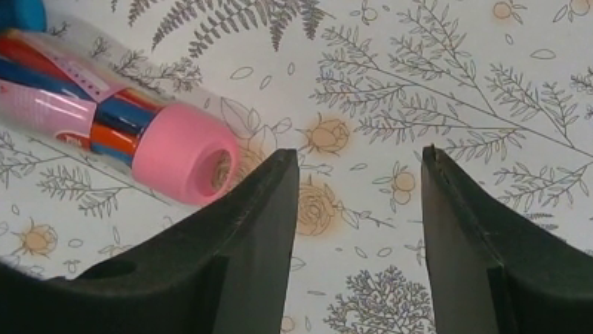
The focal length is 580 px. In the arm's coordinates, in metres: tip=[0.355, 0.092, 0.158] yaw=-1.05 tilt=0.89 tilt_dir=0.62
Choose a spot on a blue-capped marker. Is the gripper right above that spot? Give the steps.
Blue-capped marker: pixel (18, 9)
Going straight down, the gripper lands at: (396, 129)
Offset right in the image ~ -0.195 m
Offset up in the image ~ 0.061 m
Image right, in the arm's axes = (cos(yaw), sin(yaw)) = (cos(-1.05), sin(-1.05)) = (0.498, -0.867)
Image up, in the arm's axes = (-sin(yaw), cos(yaw)) = (0.867, 0.498)
Move = offset right * image right + offset up * image up = -0.195 * (0.498, -0.867) + 0.061 * (0.867, 0.498) = (-0.044, 0.199) m
Goal = tip + move = (0.355, 0.092) + (-0.044, 0.199) = (0.311, 0.291) m
Distance to move = sqrt((-0.044)**2 + 0.199**2) = 0.204 m
Lined up (within 0.02 m)? 0.204 >= 0.02, so no
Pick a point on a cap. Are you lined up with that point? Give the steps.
Cap: pixel (187, 153)
Going straight down, the gripper lands at: (396, 129)
Offset right in the image ~ -0.095 m
Offset up in the image ~ -0.010 m
Image right, in the arm's axes = (cos(yaw), sin(yaw)) = (cos(-1.05), sin(-1.05)) = (0.498, -0.867)
Image up, in the arm's axes = (-sin(yaw), cos(yaw)) = (0.867, 0.498)
Move = offset right * image right + offset up * image up = -0.095 * (0.498, -0.867) + (-0.010) * (0.867, 0.498) = (-0.056, 0.077) m
Goal = tip + move = (0.355, 0.092) + (-0.056, 0.077) = (0.299, 0.169) m
Distance to move = sqrt((-0.056)**2 + 0.077**2) = 0.095 m
Lined up (within 0.02 m)? 0.095 >= 0.02, so no
